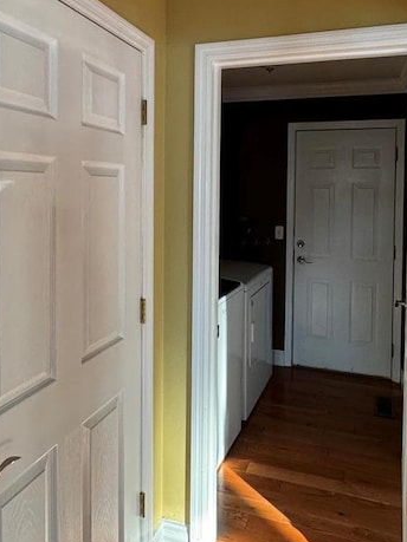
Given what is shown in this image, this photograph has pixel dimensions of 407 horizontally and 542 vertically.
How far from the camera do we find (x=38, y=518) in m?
1.25

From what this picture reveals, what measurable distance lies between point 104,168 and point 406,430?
4.72ft

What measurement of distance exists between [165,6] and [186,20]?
110mm

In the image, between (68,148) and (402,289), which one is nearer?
(68,148)

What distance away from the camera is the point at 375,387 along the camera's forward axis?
3.34 meters

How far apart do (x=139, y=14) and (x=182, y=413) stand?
1548 millimetres

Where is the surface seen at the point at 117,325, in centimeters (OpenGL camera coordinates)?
(-28, -16, -150)

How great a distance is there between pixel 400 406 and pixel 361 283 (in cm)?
92

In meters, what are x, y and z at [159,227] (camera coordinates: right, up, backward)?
(-0.17, 0.19, -1.71)

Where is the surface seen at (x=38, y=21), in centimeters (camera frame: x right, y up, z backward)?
(-41, 63, -101)

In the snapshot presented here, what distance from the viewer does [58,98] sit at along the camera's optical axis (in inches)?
43.4

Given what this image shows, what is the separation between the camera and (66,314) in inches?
49.0

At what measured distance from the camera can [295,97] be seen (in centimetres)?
334

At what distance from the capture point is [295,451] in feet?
8.60

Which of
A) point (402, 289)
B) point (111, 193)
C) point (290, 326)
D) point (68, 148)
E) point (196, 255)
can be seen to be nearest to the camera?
point (68, 148)

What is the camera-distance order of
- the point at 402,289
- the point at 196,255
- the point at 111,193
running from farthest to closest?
the point at 402,289, the point at 196,255, the point at 111,193

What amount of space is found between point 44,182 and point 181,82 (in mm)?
791

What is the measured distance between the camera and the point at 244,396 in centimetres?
281

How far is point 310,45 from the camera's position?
1380mm

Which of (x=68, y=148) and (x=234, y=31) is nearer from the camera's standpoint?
(x=68, y=148)

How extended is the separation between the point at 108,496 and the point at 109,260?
0.76 m

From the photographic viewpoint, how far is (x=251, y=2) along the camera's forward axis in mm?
1439

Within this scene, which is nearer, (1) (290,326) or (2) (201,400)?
(2) (201,400)
